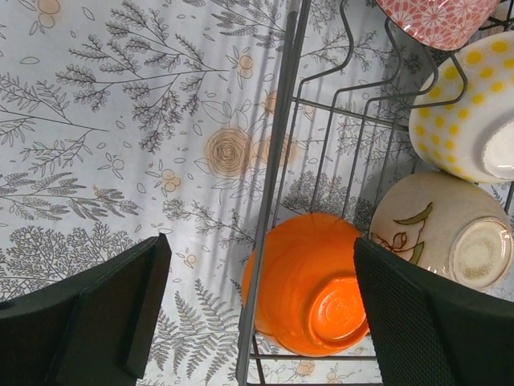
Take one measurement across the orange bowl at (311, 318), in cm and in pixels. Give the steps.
Real span ≈ 10.4 cm
Opposite edges: (301, 216), (314, 356)
Span in pixels = √((314 - 301)² + (356 - 216)²) = 141 px
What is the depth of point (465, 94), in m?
0.235
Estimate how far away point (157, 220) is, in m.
0.274
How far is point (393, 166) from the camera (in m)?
0.324
